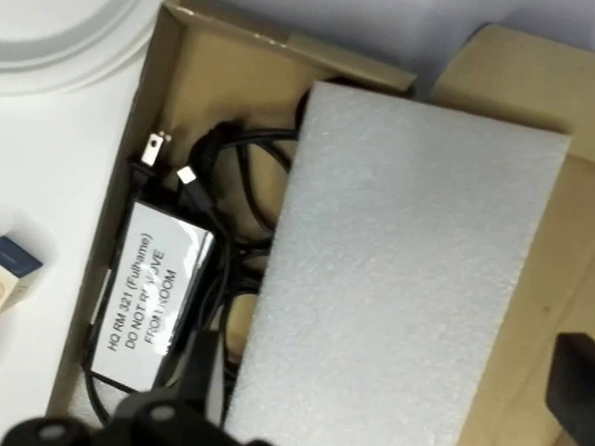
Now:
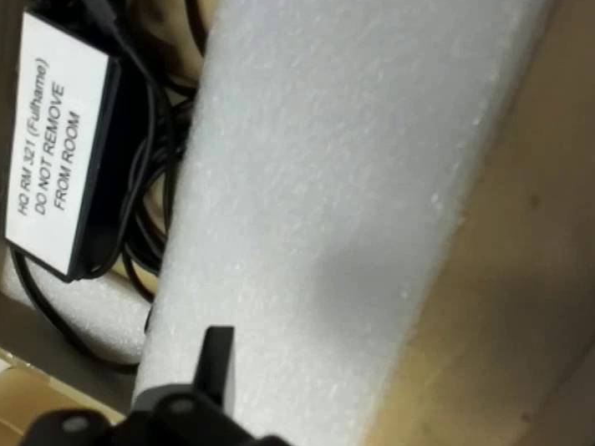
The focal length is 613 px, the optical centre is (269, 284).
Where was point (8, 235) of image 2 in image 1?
[94, 368]
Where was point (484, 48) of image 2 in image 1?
[486, 228]
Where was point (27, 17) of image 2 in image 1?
[137, 204]
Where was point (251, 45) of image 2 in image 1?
[322, 223]
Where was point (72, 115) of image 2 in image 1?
[169, 272]
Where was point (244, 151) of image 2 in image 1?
[317, 292]
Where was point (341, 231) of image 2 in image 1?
[395, 342]
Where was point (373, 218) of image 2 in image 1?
[419, 332]
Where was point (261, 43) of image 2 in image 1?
[329, 222]
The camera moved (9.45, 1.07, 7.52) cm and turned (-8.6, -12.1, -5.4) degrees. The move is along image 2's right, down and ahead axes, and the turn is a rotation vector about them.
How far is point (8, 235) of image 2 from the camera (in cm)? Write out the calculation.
In image 1: (94, 368)
Lens distortion: small
Corrected for the turn = (94, 368) rotated by (8.6, 12.1, 5.4) degrees = (226, 264)
Parallax in x = 226 - 8 = 218 px
Pixels from centre = 226 - 269 = -43 px
Depth = (focal length · move right - pixels from centre · move ahead) / parallax = (613 · 9.45 - (-43) · 7.52) / 218 = (5792.85 - (-323.36)) / 218 = 6116.21 / 218 = 28.1 cm
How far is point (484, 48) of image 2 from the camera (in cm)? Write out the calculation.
In image 1: (486, 228)
Lens distortion: small
Corrected for the turn = (486, 228) rotated by (8.6, 12.1, 5.4) degrees = (664, 152)
Parallax in x = 664 - 484 = 180 px
Pixels from centre = 664 - 269 = 395 px
Depth = (focal length · move right - pixels from centre · move ahead) / parallax = (613 · 9.45 - 395 · 7.52) / 180 = (5792.85 - 2970.4) / 180 = 2822.45 / 180 = 15.7 cm
